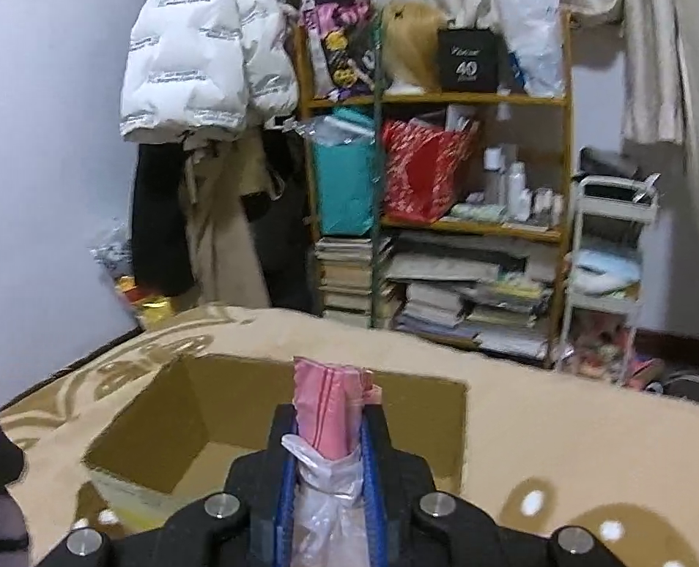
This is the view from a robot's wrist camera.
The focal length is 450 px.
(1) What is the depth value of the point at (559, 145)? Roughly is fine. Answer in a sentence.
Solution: The camera sees the point at (559, 145) at a depth of 114cm.
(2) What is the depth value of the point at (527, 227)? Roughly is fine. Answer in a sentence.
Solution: The camera sees the point at (527, 227) at a depth of 106cm.
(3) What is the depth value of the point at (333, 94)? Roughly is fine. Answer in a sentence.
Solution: The camera sees the point at (333, 94) at a depth of 112cm.
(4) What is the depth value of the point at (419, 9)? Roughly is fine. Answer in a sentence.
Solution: The camera sees the point at (419, 9) at a depth of 102cm.
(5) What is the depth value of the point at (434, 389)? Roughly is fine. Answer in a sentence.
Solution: The camera sees the point at (434, 389) at a depth of 32cm.
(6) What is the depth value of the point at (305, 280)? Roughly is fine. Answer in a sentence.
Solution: The camera sees the point at (305, 280) at a depth of 137cm.
